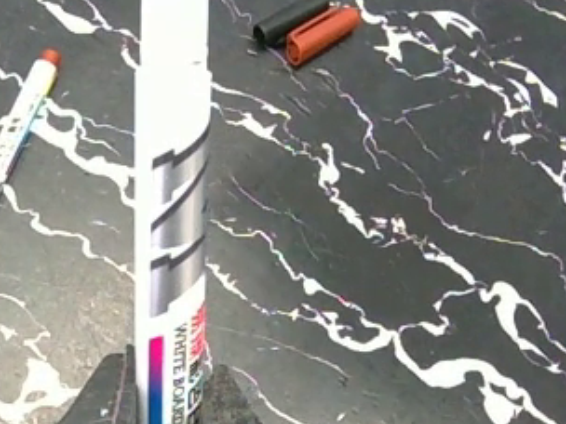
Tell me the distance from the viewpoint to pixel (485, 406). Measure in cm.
Looks like 35.4 centimetres.

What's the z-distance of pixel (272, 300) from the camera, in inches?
About 13.7 inches.

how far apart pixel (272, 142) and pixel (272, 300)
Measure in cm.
Looks like 7.6 centimetres.

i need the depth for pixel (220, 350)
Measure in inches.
Its depth is about 13.1 inches.

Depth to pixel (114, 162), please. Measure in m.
The depth is 0.353 metres.

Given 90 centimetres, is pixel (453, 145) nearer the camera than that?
yes

